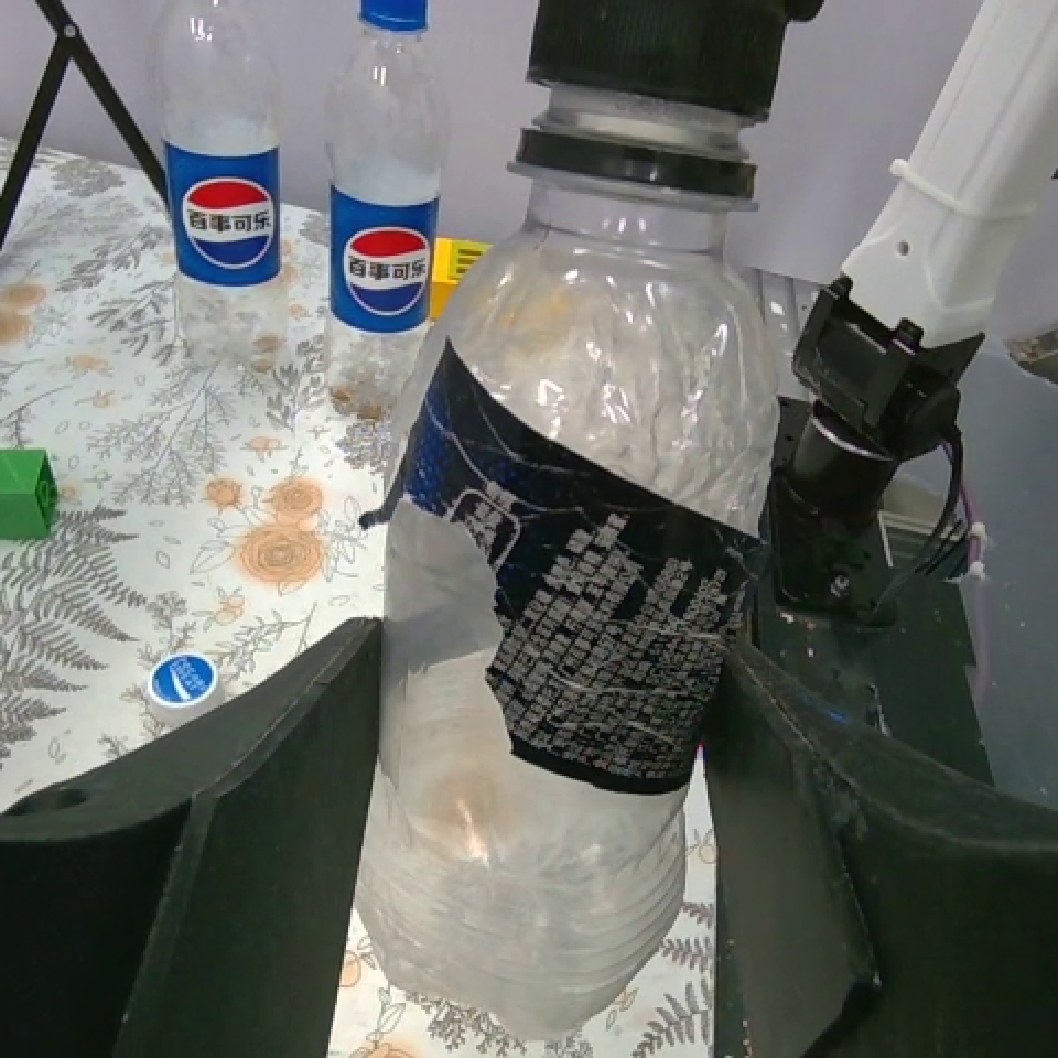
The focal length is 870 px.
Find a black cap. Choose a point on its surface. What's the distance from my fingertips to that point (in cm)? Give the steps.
Where the fingertips would meet: at (541, 642), depth: about 14.9 cm
Black cap: at (702, 54), depth: about 9.3 cm
Forward = object depth - fingertip depth = 9.3 - 14.9 = -5.6 cm
Right of the fingertips: about 1.8 cm
Down from the fingertips: about -7.0 cm
Distance = sqrt(forward^2 + right^2 + down^2) = sqrt((-5.6)^2 + 1.8^2 + (-7.0)^2) = 9.1 cm
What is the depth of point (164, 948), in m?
0.064
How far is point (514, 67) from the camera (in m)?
0.660
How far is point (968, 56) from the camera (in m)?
0.357
